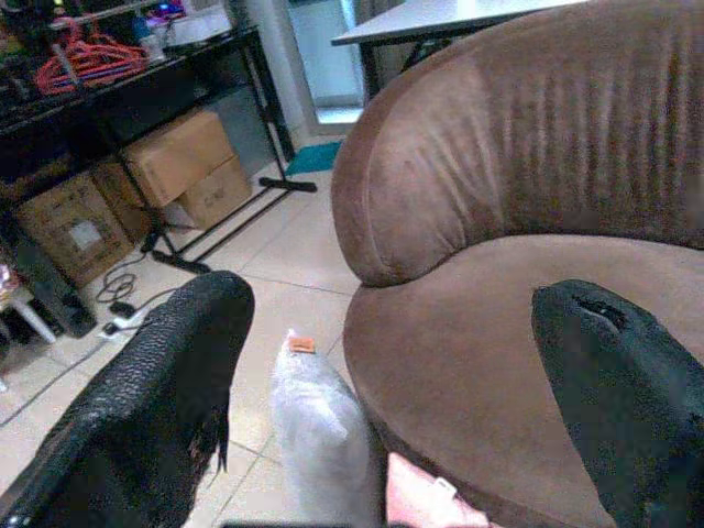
Determine whether point 631,46 or point 69,51 is closer to the camera. Answer: point 631,46
Report the depth value at point 602,193. Answer: 0.770 m
What's the camera's distance to point 459,305? Answer: 0.717 m
